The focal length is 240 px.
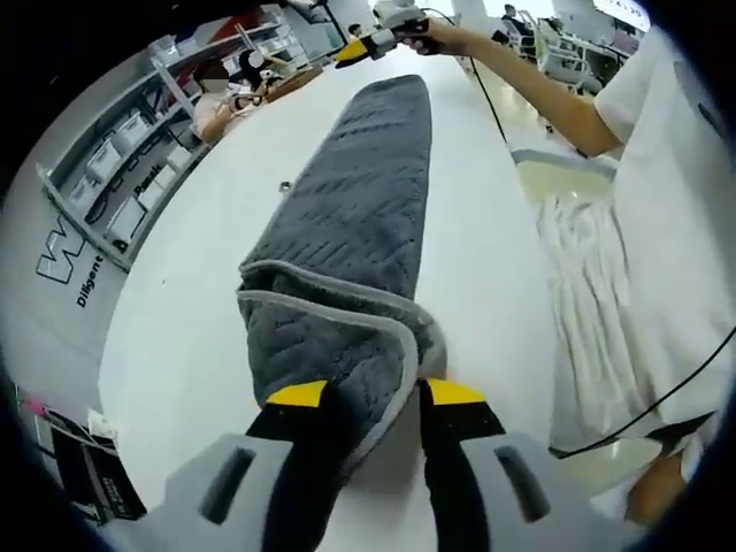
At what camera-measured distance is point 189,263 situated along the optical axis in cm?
33.9

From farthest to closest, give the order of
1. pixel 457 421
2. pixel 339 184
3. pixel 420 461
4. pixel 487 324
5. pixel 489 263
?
1. pixel 339 184
2. pixel 489 263
3. pixel 487 324
4. pixel 420 461
5. pixel 457 421

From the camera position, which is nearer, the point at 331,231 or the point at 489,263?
the point at 489,263

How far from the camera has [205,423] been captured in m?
0.171

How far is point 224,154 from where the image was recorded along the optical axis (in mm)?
684

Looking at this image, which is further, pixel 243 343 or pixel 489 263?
pixel 243 343

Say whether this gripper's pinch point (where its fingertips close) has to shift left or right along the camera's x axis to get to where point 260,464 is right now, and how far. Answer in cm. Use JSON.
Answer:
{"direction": "left", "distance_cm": 2.9}

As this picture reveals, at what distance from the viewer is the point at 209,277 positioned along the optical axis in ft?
0.935

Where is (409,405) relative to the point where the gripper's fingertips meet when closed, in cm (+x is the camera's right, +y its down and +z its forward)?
(2.6, 3.1, 1.2)

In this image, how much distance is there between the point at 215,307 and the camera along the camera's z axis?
0.248 m

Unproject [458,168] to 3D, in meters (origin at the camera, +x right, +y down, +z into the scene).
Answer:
(0.091, -0.114, 0.230)

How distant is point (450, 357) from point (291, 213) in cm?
22.1

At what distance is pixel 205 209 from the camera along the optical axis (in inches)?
17.23

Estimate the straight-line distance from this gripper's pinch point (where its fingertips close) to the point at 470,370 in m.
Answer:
0.066

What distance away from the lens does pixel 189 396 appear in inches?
7.70

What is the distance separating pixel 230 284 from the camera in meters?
0.257

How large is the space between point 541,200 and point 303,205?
311mm

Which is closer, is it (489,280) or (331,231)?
(489,280)

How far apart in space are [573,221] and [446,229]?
0.622 ft

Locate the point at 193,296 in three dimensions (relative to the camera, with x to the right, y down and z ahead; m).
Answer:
(-0.259, 0.030, 0.281)

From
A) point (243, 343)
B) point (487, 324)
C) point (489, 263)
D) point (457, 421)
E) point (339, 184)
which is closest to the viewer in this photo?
point (457, 421)

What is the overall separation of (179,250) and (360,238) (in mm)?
440

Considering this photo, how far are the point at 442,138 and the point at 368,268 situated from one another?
0.691ft

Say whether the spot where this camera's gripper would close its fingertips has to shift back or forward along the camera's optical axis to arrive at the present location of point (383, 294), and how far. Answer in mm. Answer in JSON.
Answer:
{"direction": "forward", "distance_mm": 43}

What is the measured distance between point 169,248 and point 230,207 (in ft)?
0.814

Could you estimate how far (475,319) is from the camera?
0.495 feet

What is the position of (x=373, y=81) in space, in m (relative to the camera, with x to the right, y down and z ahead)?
(0.002, -0.568, 0.542)
